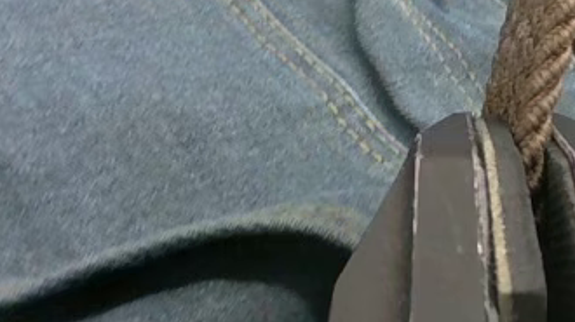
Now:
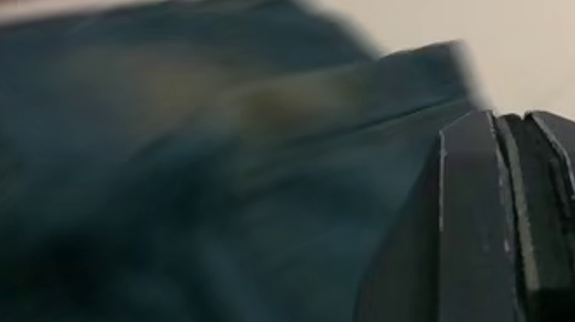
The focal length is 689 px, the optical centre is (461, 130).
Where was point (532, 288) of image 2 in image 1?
on the gripper
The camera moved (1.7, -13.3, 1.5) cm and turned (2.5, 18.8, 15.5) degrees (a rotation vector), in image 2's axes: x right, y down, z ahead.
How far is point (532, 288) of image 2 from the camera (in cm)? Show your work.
Same point in image 1: it moves with the camera, so can't triangulate
Estimated depth ≈ 6.3 cm
